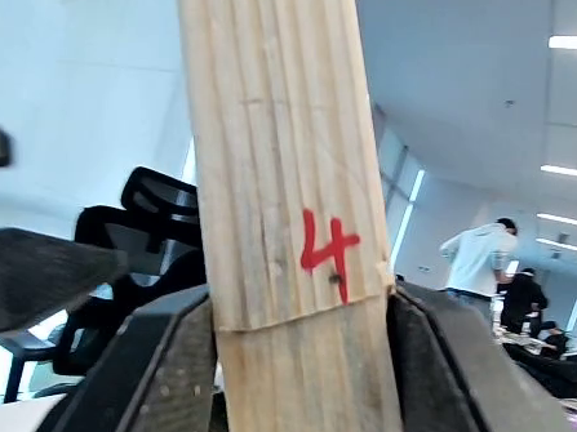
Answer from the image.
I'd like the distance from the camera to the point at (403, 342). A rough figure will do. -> 8 centimeters.
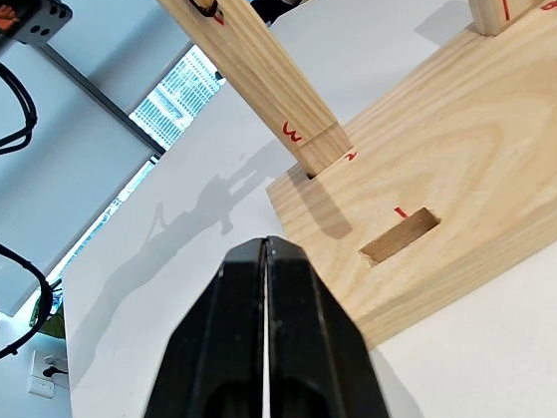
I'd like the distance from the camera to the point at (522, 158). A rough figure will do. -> 14 centimeters.
